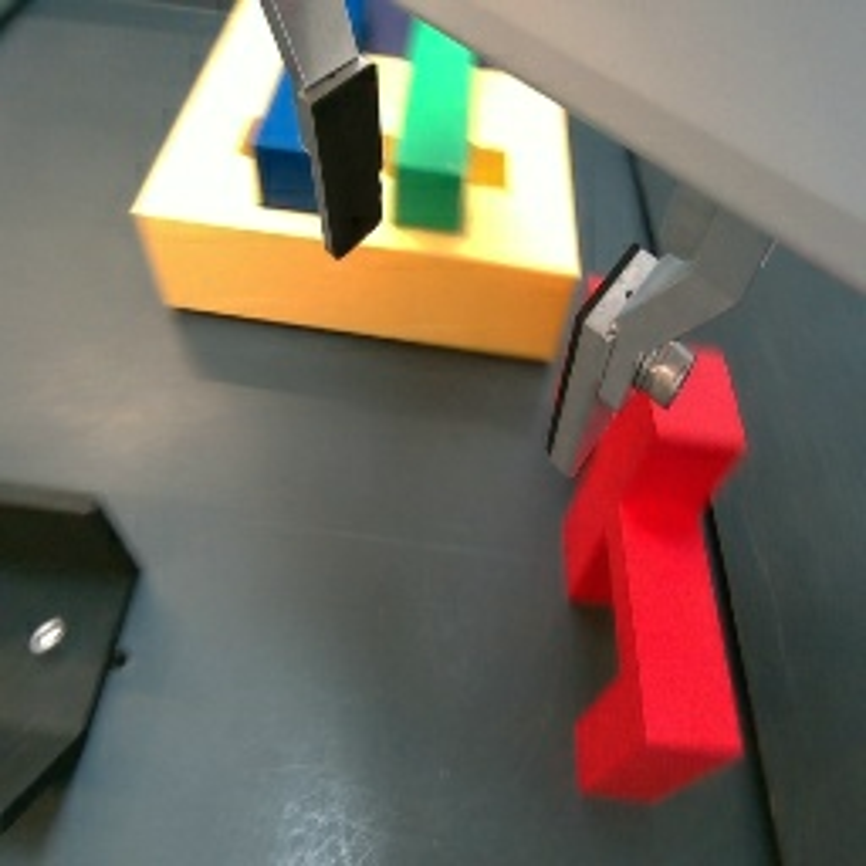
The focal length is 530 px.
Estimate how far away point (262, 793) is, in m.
0.205
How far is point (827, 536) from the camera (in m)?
0.224
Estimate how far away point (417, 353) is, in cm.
31.2
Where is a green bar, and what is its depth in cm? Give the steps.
Position in the image: (434, 143)
Edge pixels: (403, 123), (464, 130)
Apparent span = sqrt((464 - 403)^2 + (130 - 123)^2) = 61 px
Real span: about 3.1 cm
Distance from the camera = focal length * real span / apparent span = 530 * 3.1 / 61 = 26.9 cm
